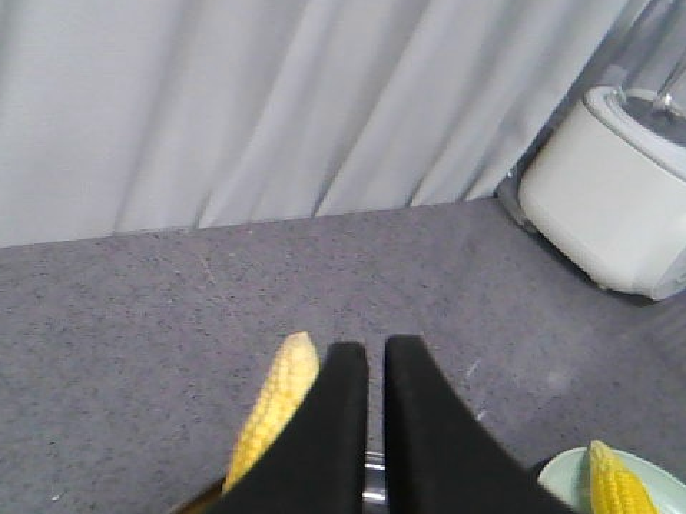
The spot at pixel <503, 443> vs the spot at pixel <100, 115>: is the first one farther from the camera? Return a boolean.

True

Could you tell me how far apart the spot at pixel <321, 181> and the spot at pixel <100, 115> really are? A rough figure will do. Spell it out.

Two hundred forty-seven millimetres.

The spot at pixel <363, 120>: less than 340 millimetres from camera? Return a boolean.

False

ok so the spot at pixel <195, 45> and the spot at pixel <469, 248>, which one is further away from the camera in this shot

The spot at pixel <469, 248>.

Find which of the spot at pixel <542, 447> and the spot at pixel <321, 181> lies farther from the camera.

The spot at pixel <321, 181>.

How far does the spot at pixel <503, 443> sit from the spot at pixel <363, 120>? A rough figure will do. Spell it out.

Two hundred ninety-nine millimetres.

